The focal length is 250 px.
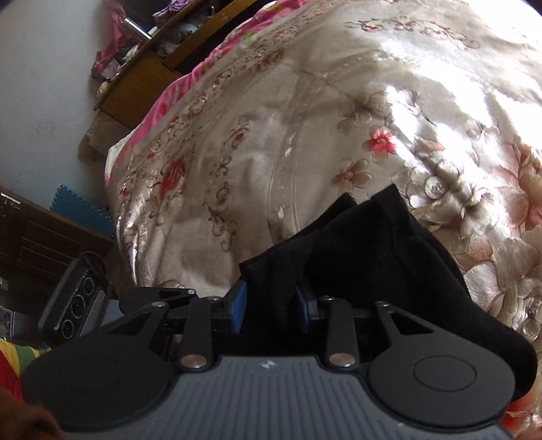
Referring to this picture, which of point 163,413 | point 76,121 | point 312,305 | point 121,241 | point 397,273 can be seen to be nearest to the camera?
point 163,413

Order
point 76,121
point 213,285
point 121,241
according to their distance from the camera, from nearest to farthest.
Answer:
1. point 213,285
2. point 121,241
3. point 76,121

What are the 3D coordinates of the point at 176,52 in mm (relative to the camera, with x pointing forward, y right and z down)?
(861, -393, -768)

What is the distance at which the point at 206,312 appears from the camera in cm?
8.2

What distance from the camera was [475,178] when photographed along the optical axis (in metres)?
0.16

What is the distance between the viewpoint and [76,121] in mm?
1113

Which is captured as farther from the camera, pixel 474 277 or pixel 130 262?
pixel 130 262

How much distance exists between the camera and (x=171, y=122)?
52.6 centimetres

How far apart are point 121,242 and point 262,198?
1.121 feet

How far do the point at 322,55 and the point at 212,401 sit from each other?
15.65 inches

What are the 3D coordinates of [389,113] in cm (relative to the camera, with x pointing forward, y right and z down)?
(22.0, 12.7, -11.7)

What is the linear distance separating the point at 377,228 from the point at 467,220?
10.5cm

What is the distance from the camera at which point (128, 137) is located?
69.5cm

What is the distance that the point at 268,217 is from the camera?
268 mm

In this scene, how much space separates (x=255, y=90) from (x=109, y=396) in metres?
0.42

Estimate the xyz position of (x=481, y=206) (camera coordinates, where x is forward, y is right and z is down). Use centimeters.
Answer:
(15.1, 17.7, -1.7)

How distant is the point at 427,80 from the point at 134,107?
3.805 ft

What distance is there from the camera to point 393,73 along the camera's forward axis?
0.23 m

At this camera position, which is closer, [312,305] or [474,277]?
[312,305]

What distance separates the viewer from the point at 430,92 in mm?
202

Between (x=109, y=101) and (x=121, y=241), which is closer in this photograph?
(x=121, y=241)

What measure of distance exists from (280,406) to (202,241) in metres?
0.29

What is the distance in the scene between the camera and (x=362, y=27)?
10.85 inches
